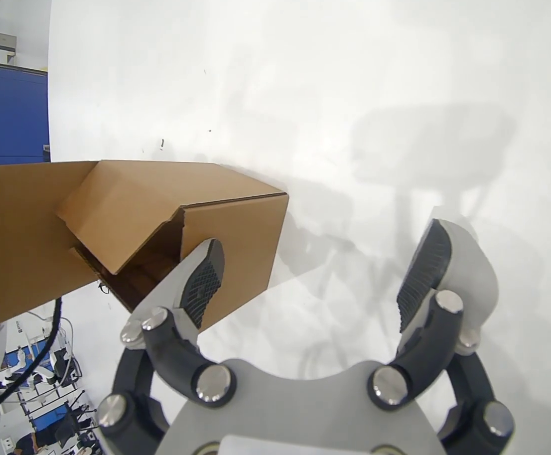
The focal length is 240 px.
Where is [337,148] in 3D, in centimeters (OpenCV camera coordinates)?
(3.9, -4.7, 13.9)

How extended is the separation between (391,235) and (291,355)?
0.124 meters

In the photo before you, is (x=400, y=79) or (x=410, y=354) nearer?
(x=410, y=354)

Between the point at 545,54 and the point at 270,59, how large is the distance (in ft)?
0.476

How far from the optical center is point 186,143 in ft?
0.751

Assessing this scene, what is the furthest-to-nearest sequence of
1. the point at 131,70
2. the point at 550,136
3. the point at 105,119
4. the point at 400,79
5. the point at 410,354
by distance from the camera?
1. the point at 105,119
2. the point at 131,70
3. the point at 400,79
4. the point at 550,136
5. the point at 410,354

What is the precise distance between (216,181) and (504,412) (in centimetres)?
15.6

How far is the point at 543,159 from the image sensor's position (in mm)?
84

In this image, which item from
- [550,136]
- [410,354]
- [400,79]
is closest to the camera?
[410,354]

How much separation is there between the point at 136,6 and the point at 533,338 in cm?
43.2

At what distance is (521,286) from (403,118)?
9.7cm

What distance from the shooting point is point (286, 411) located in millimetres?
52

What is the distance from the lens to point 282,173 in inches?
6.55

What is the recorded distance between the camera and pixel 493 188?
97mm

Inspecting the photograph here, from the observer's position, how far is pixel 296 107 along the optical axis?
152 mm

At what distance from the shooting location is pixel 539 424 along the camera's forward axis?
0.311 ft

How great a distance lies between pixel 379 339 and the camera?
0.461ft

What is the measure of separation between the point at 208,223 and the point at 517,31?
159mm

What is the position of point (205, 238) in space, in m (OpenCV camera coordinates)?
(-0.033, 0.006, 0.122)

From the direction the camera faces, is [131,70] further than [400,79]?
Yes

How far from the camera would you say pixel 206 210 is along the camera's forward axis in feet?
0.379

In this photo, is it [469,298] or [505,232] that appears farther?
[505,232]

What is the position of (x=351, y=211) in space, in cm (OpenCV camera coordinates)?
(4.7, -1.0, 14.0)
